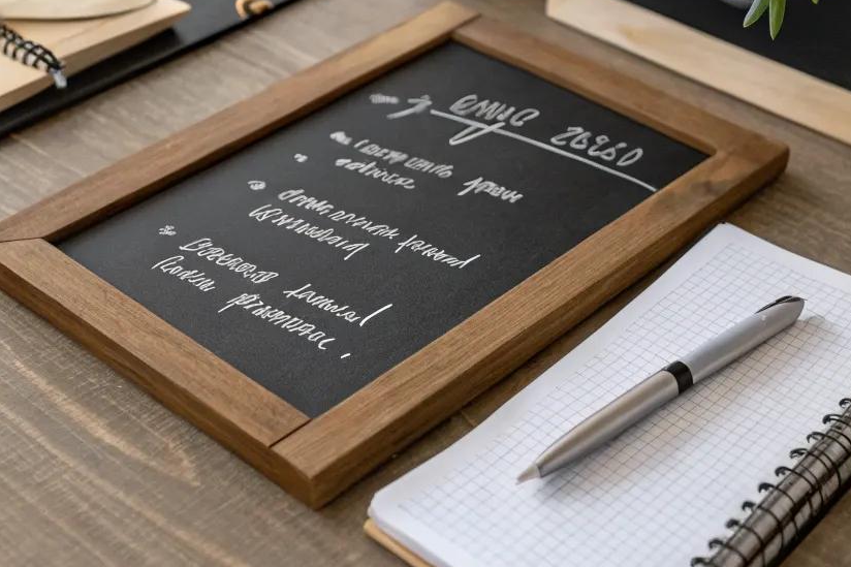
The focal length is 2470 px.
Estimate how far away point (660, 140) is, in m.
1.091
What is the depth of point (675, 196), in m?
1.051
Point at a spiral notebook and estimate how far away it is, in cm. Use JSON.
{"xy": [675, 468], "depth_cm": 92.3}
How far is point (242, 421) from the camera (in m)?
0.931
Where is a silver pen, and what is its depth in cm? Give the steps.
Location: (666, 386)
Endpoints: (516, 481), (802, 301)
Size in pixels = √((802 − 516)² + (481 − 301)²) = 338 px
Real size ≈ 13.0 cm
Distance = focal length × real size ÷ size in pixels = 2470 × 13.0 ÷ 338 = 95.0 cm
